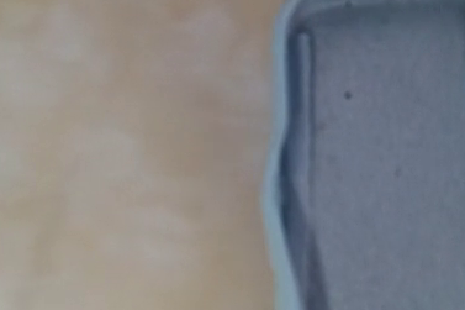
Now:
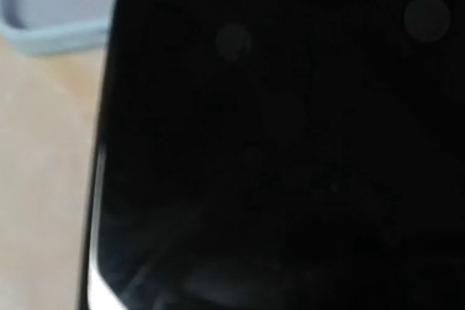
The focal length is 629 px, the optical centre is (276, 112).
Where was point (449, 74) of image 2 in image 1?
out of view
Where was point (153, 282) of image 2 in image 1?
out of view
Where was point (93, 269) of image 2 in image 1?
out of view
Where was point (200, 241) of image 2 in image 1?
out of view
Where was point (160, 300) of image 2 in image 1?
out of view
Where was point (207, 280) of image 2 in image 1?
out of view
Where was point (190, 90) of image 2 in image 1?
out of view
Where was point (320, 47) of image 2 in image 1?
out of view
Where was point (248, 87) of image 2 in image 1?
out of view
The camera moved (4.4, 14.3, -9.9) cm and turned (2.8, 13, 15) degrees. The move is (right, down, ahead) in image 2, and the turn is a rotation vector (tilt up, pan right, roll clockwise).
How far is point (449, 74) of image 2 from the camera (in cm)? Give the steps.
Match in image 1: out of view, so can't triangulate
Depth ≈ 10.2 cm
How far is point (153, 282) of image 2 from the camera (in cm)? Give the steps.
Match in image 1: out of view, so can't triangulate
Depth ≈ 9.8 cm
